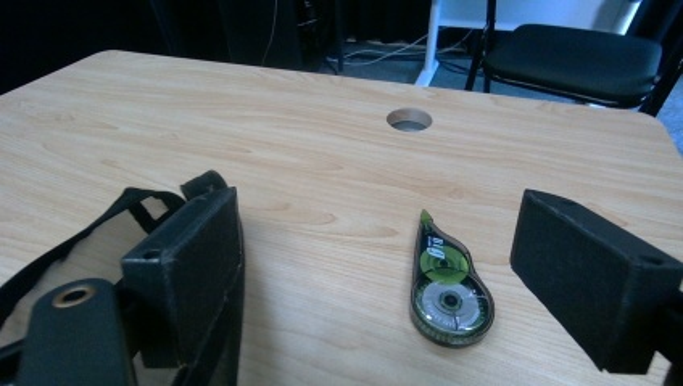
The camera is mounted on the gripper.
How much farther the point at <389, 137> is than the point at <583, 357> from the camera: 16.9 centimetres.
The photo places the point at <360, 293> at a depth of 23.1 centimetres.
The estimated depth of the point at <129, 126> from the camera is 40.8 centimetres.
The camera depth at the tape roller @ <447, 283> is 21.7 centimetres.
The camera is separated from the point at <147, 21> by 119.2 centimetres.
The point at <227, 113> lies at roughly 41.8 centimetres from the camera.
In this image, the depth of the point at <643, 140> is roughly 33.9 centimetres.
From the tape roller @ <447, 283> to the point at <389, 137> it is 18.6 centimetres.
